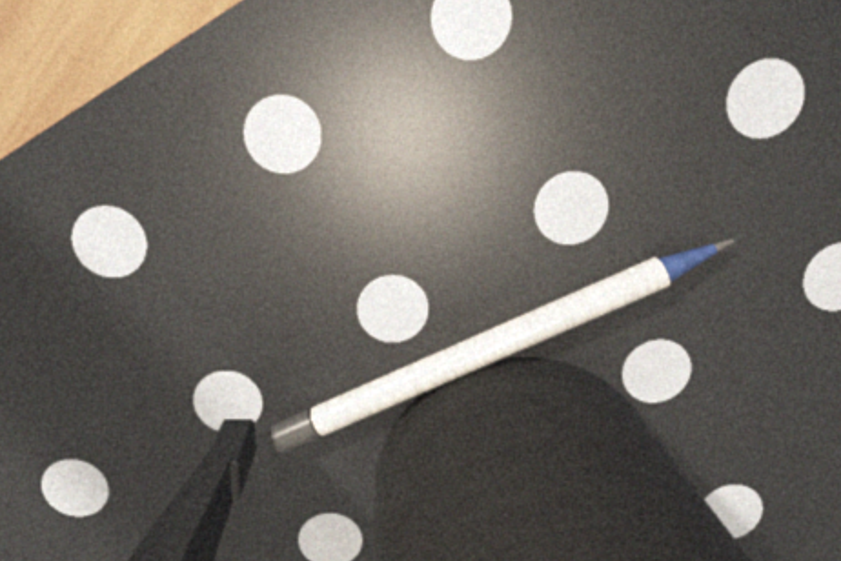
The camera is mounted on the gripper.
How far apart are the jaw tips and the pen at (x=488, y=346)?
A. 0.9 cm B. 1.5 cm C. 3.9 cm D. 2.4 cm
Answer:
C. 3.9 cm
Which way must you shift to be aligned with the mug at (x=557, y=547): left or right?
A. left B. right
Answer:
B. right
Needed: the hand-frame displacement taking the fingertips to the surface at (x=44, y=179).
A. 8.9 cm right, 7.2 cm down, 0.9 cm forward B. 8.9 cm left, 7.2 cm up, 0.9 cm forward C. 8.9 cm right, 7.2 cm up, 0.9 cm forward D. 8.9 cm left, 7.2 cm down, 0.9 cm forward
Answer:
B. 8.9 cm left, 7.2 cm up, 0.9 cm forward
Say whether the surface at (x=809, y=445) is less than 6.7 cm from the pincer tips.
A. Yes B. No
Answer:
B. No
